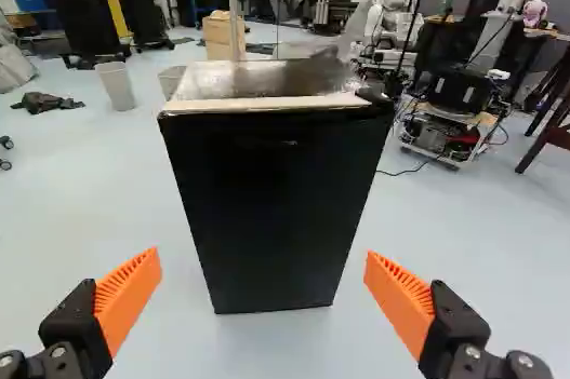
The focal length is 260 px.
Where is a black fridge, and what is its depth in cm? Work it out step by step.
Position in the image: (277, 214)
Edges: (181, 198), (378, 162)
Apparent span = √((378 - 181)² + (198 - 162)²) = 200 px
True span ≈ 46.6 cm
Distance = focal length × true span / apparent span = 260 × 46.6 / 200 = 60.6 cm
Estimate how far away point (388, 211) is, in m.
1.44
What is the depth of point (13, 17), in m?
4.18
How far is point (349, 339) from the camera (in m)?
0.93
